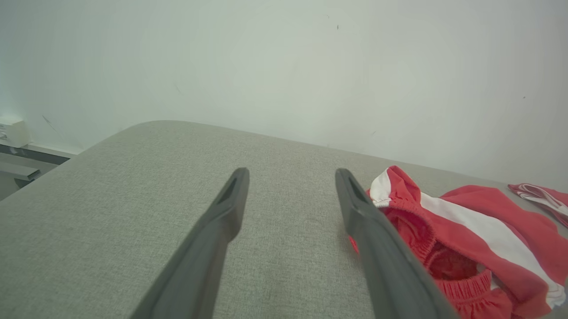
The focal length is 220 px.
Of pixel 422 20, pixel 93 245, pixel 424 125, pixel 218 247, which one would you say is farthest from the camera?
pixel 424 125

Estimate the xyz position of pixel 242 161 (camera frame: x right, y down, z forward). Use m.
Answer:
(-0.067, -0.011, 0.346)

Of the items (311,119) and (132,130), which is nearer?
(132,130)

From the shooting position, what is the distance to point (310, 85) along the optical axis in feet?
1.904

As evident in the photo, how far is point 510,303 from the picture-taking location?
0.548 ft

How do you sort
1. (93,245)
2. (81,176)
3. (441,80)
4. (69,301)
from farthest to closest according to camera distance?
1. (441,80)
2. (81,176)
3. (93,245)
4. (69,301)

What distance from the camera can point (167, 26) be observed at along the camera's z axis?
0.529 metres

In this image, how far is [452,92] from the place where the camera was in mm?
567

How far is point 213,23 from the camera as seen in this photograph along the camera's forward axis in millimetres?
522

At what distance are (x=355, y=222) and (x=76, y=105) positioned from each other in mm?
902

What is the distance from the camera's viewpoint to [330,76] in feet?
1.860

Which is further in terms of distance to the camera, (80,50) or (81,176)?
(80,50)

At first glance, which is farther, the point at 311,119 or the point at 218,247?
the point at 311,119

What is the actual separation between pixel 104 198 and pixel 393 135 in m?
0.680

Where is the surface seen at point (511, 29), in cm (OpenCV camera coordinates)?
(56.6, -34.5, 48.7)

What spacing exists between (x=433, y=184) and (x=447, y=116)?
1.096 ft

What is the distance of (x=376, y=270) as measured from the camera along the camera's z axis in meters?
0.066

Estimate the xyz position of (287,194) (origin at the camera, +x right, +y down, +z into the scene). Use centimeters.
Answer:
(0.4, 3.6, 28.9)

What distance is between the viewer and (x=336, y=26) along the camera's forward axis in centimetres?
51.2

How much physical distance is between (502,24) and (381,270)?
766mm

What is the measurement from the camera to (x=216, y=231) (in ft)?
0.237

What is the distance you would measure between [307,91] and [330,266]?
488mm

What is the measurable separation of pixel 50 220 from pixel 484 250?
44.0cm
